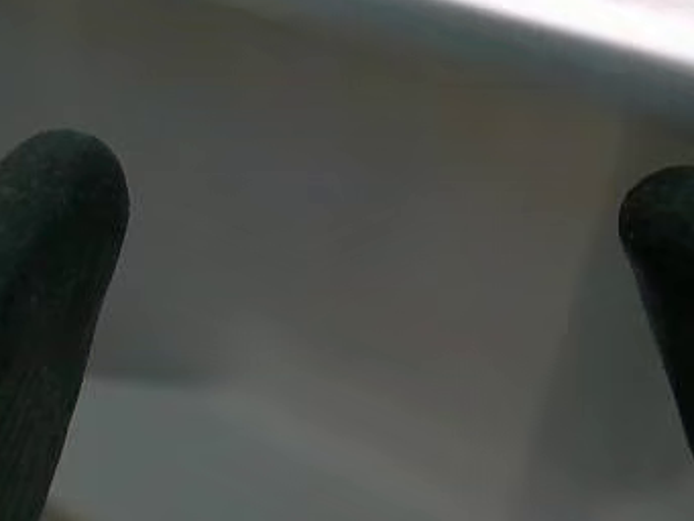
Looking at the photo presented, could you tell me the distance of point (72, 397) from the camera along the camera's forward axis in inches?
3.62

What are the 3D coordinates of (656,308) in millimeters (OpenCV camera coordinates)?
(31, 5, 85)

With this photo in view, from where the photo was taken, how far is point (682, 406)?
8.1cm

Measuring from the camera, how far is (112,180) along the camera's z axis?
0.102 metres

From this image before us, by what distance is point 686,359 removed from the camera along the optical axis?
7.8cm

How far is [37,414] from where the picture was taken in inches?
3.07

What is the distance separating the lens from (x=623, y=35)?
108mm

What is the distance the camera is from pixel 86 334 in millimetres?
90

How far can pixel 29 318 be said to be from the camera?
74 mm

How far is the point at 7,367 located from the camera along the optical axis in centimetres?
7.0
